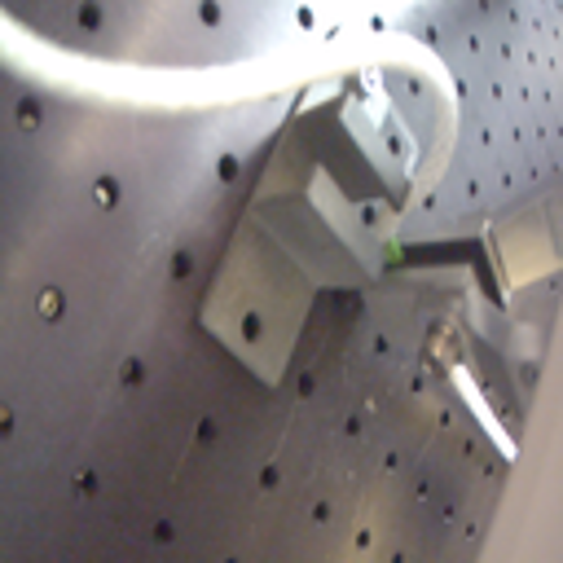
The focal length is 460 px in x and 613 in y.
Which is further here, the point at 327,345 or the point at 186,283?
the point at 327,345

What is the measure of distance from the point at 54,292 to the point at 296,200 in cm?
6.4

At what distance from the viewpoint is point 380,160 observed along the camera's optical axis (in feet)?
0.394

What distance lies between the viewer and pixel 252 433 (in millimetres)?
132

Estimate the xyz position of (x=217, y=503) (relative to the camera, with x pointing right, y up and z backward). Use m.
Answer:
(-0.019, -0.047, -0.126)

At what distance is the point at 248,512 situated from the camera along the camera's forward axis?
0.432ft

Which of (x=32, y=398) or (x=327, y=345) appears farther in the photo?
(x=327, y=345)

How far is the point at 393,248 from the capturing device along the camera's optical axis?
0.132 m

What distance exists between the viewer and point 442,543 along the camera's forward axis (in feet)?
0.622

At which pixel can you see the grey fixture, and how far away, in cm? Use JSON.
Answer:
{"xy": [296, 244], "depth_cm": 12.7}

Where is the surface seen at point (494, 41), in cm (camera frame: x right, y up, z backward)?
(10.9, 9.5, -21.1)

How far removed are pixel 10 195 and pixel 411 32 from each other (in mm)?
151

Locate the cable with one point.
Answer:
(200, 90)

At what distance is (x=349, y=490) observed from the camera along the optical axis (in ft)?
0.508

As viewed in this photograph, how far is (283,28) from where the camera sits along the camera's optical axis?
0.136m

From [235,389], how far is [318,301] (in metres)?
0.035

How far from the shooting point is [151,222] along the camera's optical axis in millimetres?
114

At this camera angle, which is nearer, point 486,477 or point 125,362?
point 125,362

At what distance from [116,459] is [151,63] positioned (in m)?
0.077
